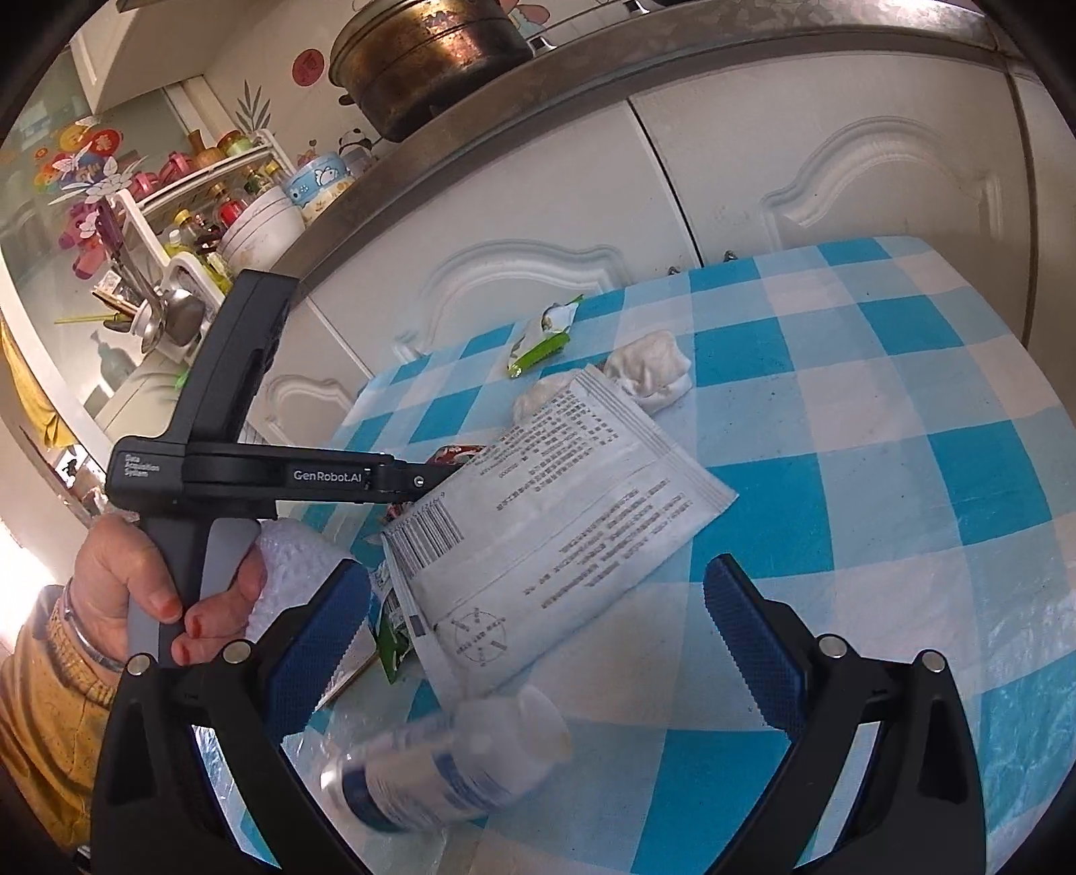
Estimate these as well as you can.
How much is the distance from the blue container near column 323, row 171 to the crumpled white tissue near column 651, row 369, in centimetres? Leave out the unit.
62.3
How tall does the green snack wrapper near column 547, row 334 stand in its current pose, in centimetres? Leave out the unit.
2.9
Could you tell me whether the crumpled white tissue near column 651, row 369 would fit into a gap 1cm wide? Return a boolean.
False
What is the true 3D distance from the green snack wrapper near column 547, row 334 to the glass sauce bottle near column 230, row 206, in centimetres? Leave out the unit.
68.5
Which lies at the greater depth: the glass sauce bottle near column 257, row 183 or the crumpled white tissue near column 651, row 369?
glass sauce bottle
